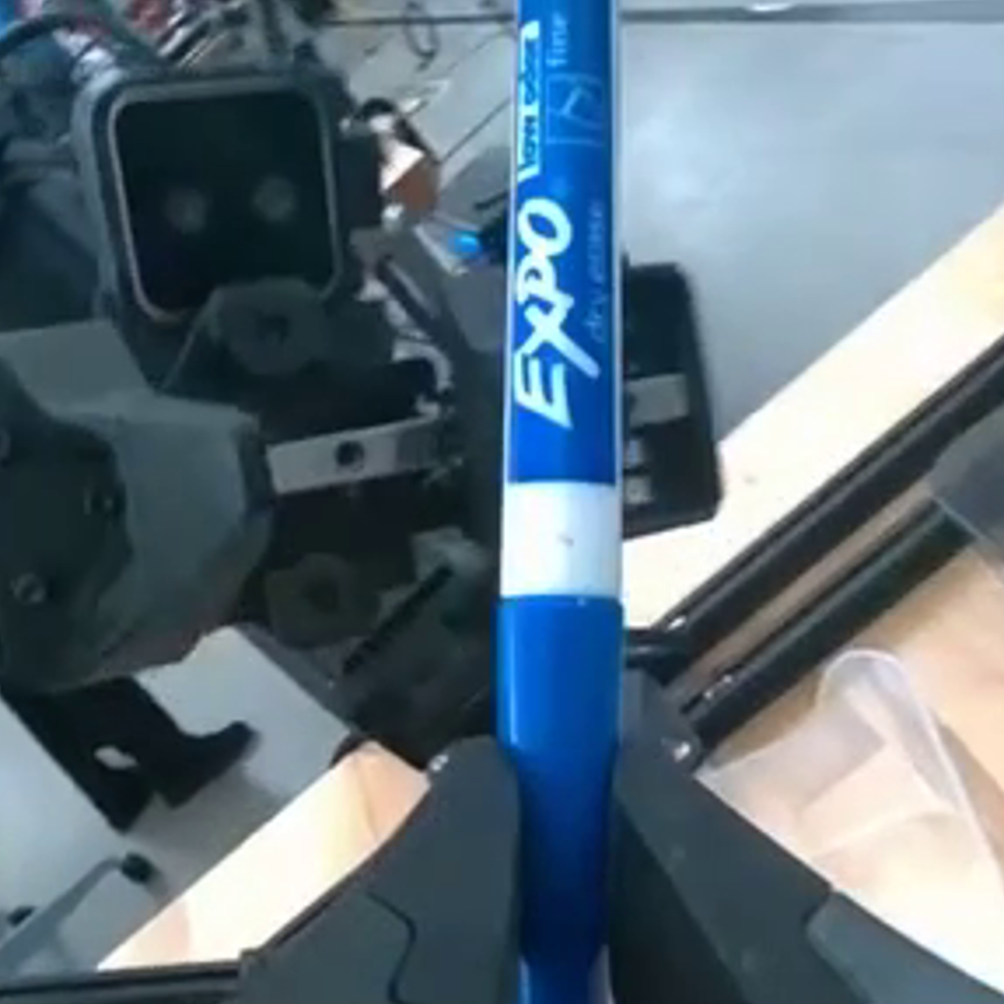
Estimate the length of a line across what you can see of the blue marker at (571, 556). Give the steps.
Actual span ≈ 1.0 cm
Edges: (502, 556), (617, 556)
Apparent span = 617 - 502 = 115 px
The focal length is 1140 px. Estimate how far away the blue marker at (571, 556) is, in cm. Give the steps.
Distance from the camera = focal length · actual span / apparent span = 1140 · 1.0 / 115 = 9.9 cm
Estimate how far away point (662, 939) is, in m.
0.081
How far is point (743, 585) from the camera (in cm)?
54.4
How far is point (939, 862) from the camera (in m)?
0.410
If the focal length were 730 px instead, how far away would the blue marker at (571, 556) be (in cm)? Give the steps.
Distance from the camera = focal length · actual span / apparent span = 730 · 1.0 / 115 = 6.3 cm
